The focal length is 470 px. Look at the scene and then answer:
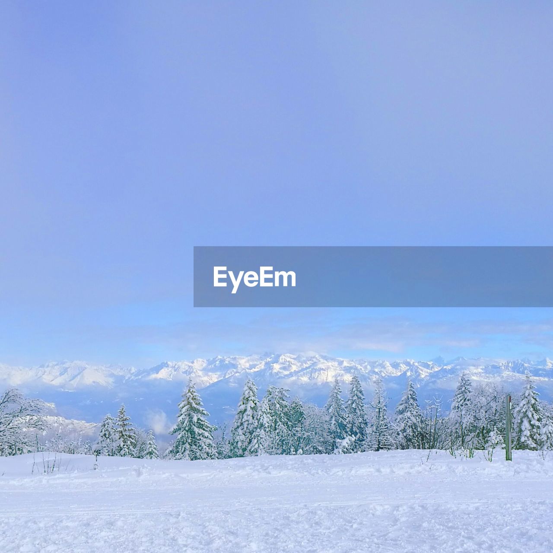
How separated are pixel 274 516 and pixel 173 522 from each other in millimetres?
1187

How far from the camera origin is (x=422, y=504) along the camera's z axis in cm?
611

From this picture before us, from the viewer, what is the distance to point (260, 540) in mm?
4719

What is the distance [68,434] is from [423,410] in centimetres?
5655

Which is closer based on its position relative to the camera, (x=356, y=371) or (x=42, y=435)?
(x=42, y=435)

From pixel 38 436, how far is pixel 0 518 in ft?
63.6

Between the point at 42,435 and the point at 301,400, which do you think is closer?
the point at 42,435

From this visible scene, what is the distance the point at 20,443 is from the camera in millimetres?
22453

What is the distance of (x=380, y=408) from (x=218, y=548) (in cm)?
3146

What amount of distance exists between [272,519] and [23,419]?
20.9m

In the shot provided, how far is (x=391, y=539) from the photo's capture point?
184 inches

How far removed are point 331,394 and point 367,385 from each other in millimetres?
14041

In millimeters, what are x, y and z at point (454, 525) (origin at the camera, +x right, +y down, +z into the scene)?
(1917, 2691, 5070)

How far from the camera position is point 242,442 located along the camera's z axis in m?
31.4

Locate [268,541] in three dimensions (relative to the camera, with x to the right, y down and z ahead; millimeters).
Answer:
(-80, 2647, 4703)

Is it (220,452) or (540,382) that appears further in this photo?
(220,452)

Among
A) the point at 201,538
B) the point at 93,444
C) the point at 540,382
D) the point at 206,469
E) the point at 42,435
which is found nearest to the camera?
the point at 201,538

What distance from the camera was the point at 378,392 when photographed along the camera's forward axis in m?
37.0

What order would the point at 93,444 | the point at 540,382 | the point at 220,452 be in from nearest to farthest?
the point at 540,382 → the point at 93,444 → the point at 220,452

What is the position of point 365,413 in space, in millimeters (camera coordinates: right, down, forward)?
(7684, 11871, 40688)

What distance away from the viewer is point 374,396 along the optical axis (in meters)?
39.1

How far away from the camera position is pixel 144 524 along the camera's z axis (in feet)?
17.3

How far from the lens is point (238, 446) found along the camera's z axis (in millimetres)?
31750
